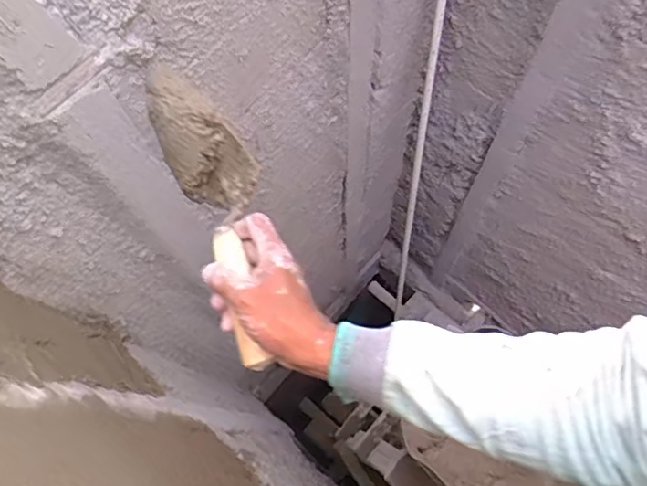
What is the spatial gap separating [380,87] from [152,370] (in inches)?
34.47

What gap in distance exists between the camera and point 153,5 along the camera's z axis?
2.098 ft

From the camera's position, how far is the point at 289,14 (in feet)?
2.821

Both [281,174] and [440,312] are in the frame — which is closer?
[281,174]

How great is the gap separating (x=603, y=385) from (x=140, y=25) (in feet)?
2.022

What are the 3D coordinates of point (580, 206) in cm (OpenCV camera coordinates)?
(69.8, -10.3, 144.9)

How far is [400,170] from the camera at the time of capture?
2.036 m

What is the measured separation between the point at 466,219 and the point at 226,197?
1581 millimetres

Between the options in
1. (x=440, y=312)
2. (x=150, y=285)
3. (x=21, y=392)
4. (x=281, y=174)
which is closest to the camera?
(x=21, y=392)

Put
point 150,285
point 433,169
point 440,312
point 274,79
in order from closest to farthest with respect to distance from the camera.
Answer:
point 274,79
point 150,285
point 433,169
point 440,312

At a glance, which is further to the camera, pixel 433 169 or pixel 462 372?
pixel 433 169

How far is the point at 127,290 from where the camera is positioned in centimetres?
104.2

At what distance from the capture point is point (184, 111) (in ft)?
1.542

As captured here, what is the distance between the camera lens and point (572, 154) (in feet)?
4.296

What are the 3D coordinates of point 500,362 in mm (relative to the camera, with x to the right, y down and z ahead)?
(133, 89, 411)

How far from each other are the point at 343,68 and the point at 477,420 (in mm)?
878

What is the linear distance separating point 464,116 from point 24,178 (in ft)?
3.870

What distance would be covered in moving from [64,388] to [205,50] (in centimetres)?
48.8

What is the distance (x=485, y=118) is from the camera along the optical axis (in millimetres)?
1445

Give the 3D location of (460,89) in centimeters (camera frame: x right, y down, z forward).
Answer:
(37.1, -41.5, 142.2)

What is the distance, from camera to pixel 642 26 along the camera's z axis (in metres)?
0.941

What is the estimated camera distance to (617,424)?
37.0cm
